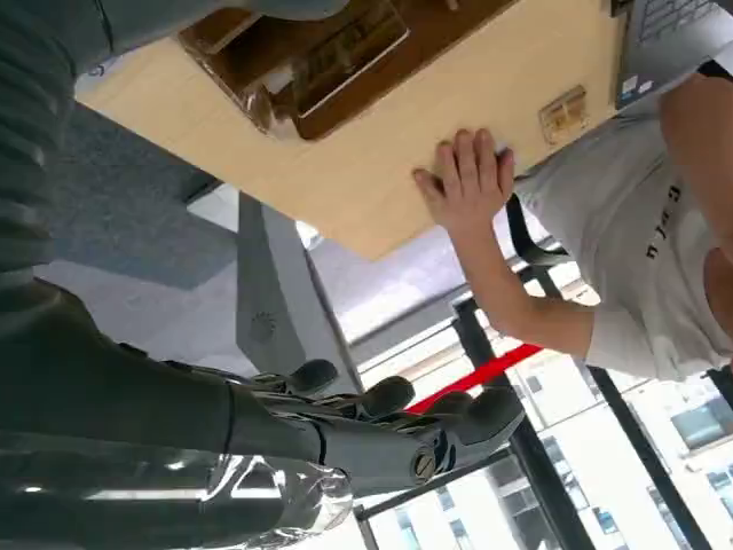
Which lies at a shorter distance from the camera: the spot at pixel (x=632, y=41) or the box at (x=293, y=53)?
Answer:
The box at (x=293, y=53)
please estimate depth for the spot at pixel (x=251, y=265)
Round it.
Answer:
1.53 m
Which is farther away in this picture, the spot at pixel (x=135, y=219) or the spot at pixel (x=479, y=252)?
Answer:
The spot at pixel (x=135, y=219)
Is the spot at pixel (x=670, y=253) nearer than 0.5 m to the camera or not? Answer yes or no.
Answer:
No
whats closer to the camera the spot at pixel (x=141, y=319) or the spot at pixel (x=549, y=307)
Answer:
The spot at pixel (x=549, y=307)
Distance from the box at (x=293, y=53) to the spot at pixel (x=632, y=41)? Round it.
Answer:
0.44 m
